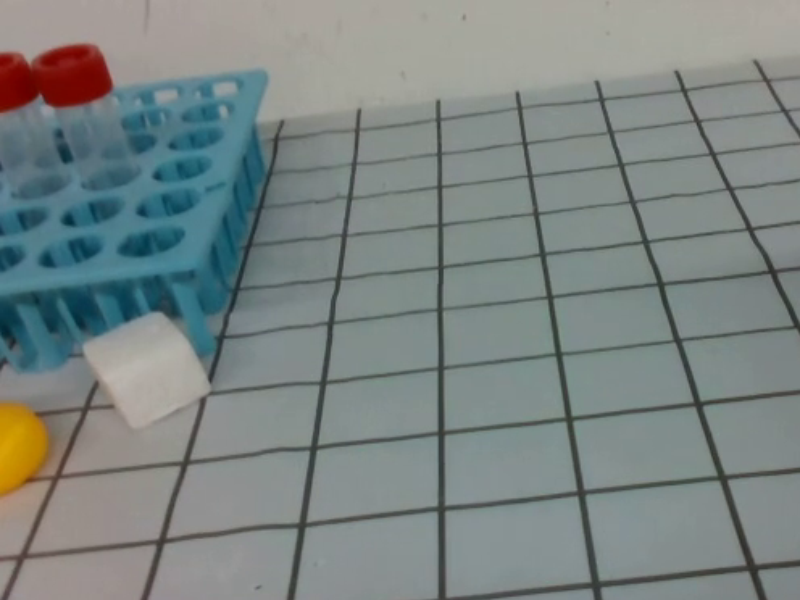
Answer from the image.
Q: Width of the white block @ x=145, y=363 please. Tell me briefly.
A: Roughly 3.6 centimeters.
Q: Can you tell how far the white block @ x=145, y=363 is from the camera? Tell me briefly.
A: The depth is 37.6 centimeters.
